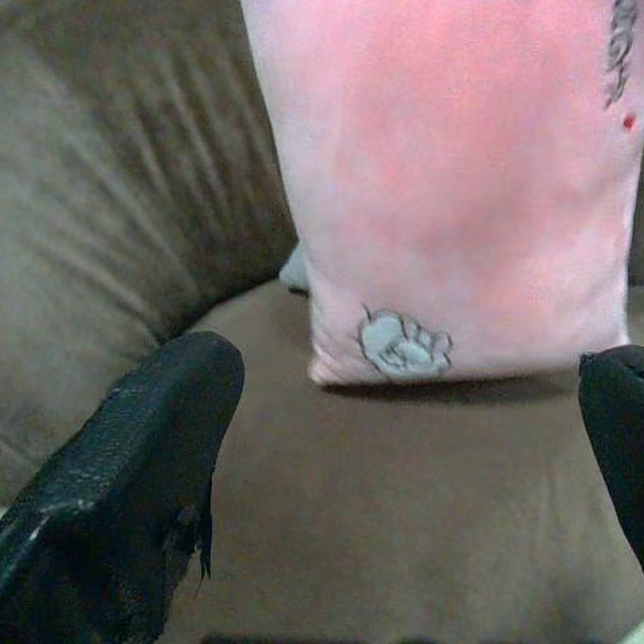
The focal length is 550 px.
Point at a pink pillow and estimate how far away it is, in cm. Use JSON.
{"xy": [460, 137], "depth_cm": 32.9}
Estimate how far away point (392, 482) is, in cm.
47.6
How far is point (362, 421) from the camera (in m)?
0.518
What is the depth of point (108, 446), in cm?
6.3
